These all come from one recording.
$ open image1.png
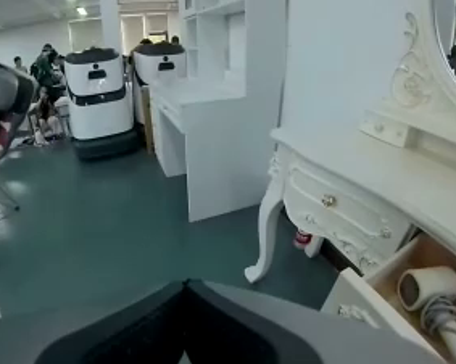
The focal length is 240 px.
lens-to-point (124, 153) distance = 237 cm.
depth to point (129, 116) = 232 cm.
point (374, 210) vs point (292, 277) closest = Point (374, 210).
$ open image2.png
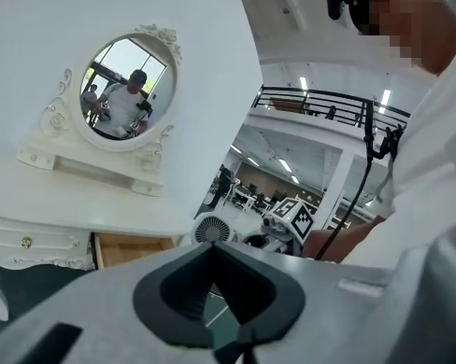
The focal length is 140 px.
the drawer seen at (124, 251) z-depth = 44 cm.
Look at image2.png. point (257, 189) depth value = 572 cm.
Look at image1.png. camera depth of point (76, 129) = 206 cm.
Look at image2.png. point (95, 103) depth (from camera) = 44 cm.
